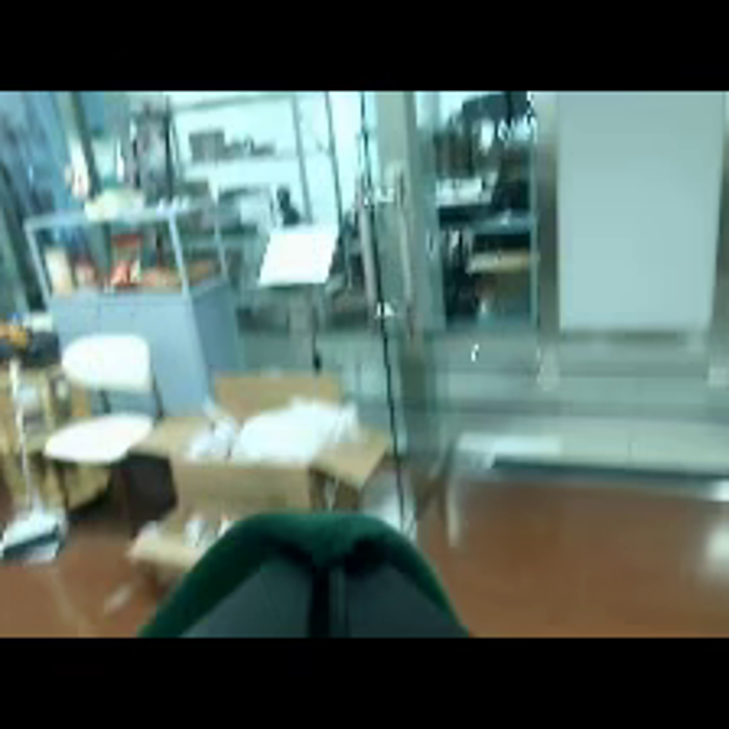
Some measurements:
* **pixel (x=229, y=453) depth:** 2.37 m.
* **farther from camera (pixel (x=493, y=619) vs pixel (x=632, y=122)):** Pixel (x=632, y=122).
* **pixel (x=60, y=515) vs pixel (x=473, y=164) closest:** Pixel (x=60, y=515).
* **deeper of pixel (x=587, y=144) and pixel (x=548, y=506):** Pixel (x=587, y=144).
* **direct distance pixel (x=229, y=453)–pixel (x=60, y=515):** 0.80 m.
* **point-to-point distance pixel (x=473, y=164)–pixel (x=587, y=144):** 0.74 m.
